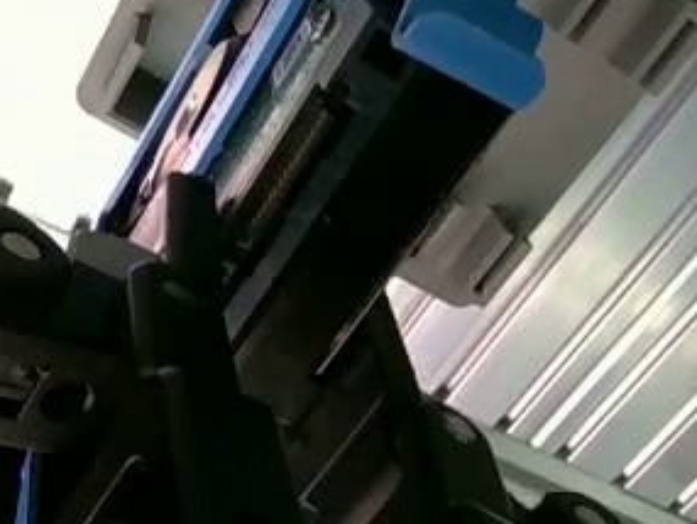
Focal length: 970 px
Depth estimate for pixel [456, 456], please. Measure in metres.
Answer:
0.12m
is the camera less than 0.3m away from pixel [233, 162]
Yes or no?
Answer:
Yes
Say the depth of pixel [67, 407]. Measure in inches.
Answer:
4in
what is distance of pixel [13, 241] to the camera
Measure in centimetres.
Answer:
11cm
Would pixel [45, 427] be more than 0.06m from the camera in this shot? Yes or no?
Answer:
Yes
